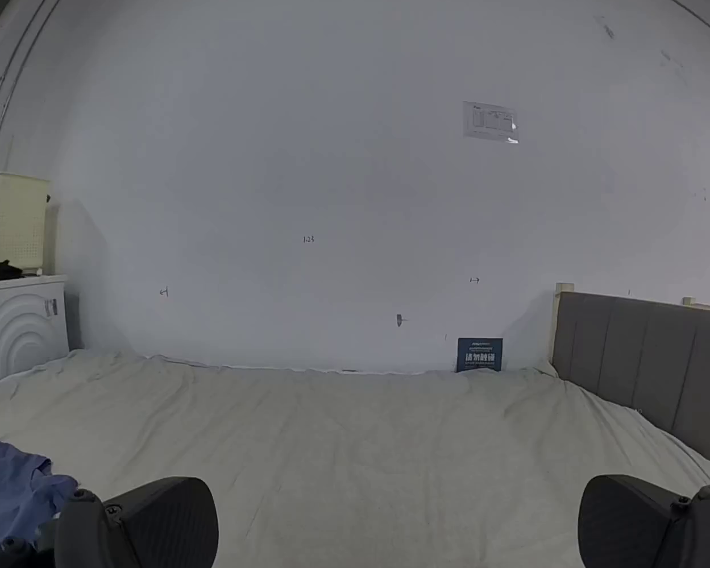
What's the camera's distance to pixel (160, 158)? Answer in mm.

1227 millimeters

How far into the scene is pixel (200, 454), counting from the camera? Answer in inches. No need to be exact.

20 inches

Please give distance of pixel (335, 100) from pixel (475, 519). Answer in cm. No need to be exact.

135 centimeters

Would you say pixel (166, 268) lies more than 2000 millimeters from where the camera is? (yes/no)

No

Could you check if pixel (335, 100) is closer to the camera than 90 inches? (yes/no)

Yes

